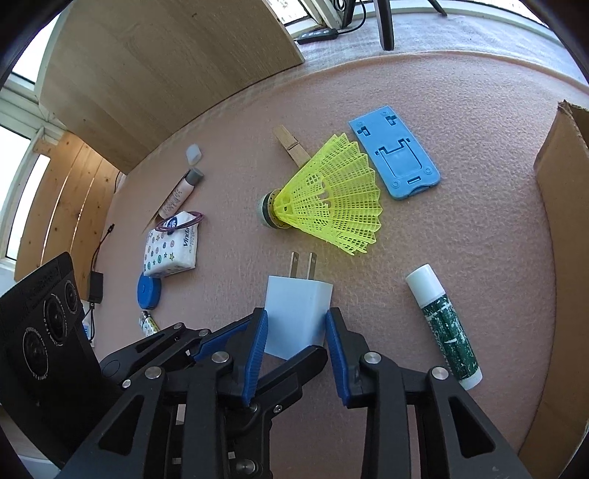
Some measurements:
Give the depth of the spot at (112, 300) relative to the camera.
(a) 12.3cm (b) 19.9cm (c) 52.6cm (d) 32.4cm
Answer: d
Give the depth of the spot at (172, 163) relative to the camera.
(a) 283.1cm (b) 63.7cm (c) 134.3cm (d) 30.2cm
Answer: d
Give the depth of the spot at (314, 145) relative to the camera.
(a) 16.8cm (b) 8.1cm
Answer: a
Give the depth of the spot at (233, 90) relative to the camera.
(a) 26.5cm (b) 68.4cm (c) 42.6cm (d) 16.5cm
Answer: a
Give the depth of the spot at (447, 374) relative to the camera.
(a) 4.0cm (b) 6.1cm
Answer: b
